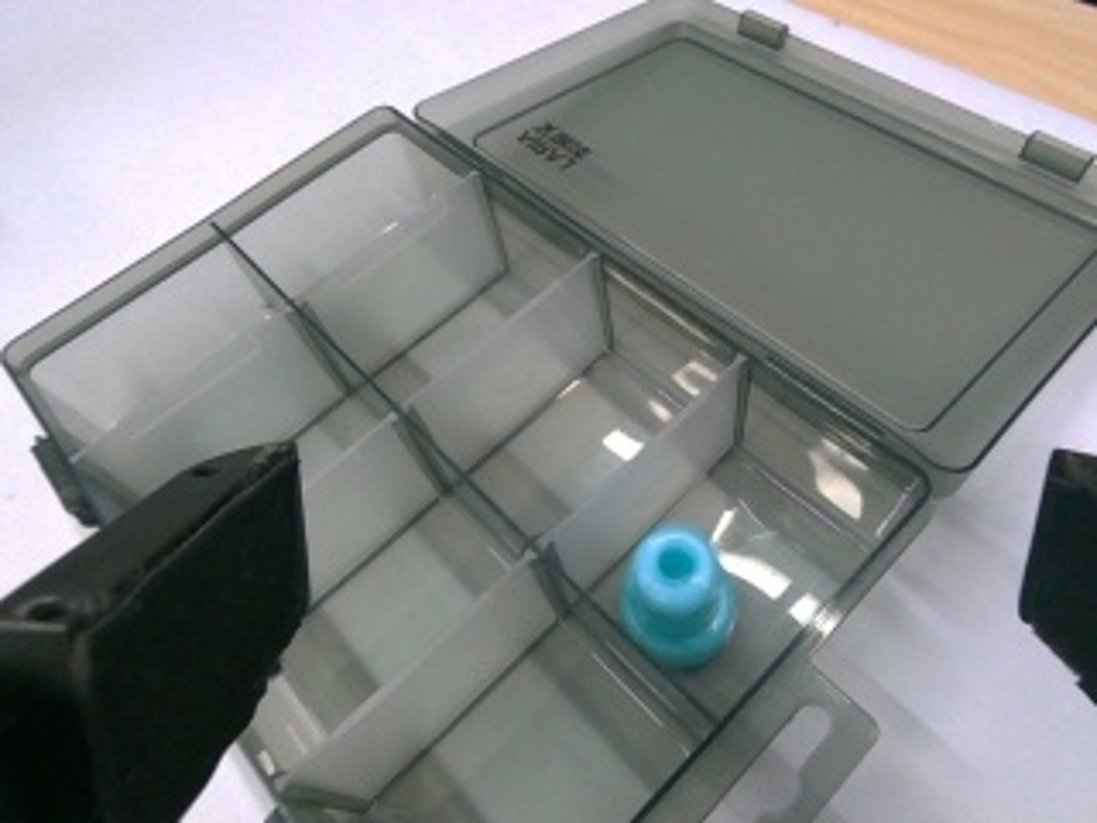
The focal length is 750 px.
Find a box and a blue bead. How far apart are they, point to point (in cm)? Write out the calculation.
Box: pixel (769, 392), depth ~ 17.2 cm
Blue bead: pixel (677, 594), depth ~ 14.5 cm
Gap in the image plane ~ 4.7 cm
Depth gap = 17.2 - 14.5 = 2.7 cm
Straight-line distance = sqrt(gap in the image plane**2 + depth gap**2) = sqrt(4.7**2 + 2.7**2) = 5.4 cm
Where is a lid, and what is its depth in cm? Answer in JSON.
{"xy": [910, 245], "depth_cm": 22.4}
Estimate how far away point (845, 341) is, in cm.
20.8
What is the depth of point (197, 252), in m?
0.214
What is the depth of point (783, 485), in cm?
19.3
